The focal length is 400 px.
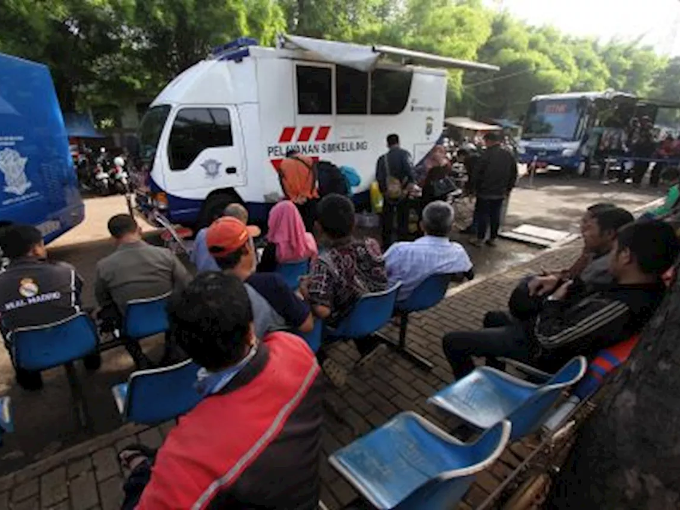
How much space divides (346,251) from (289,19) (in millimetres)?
15766

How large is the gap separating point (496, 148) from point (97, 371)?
5880mm

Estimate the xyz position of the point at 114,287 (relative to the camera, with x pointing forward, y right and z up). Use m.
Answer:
(2.84, -1.64, -0.24)

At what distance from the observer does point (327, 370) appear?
2.95 m

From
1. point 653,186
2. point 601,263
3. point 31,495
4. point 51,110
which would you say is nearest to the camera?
point 31,495

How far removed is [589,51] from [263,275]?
4006 cm

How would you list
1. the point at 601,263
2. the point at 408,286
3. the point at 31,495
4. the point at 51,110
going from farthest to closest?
the point at 51,110 → the point at 408,286 → the point at 601,263 → the point at 31,495

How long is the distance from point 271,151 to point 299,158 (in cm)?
107

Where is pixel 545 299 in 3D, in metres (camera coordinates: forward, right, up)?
(2.57, 1.30, -0.28)

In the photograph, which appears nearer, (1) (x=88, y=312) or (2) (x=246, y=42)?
(1) (x=88, y=312)

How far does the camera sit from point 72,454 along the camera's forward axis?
241 cm

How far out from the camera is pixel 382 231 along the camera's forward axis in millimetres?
6812

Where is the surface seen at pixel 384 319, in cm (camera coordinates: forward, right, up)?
(287, 31, -46)

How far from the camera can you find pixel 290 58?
20.1ft

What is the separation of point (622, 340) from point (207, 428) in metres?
2.02

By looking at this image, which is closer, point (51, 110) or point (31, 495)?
point (31, 495)

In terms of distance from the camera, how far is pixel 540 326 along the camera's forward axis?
7.38 feet

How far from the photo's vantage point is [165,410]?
6.76ft

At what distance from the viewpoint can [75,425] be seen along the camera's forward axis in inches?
107

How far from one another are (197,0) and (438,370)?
12.5 metres

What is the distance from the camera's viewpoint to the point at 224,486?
1.02m

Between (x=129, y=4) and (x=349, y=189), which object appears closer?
(x=349, y=189)

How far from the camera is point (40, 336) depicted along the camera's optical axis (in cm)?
233
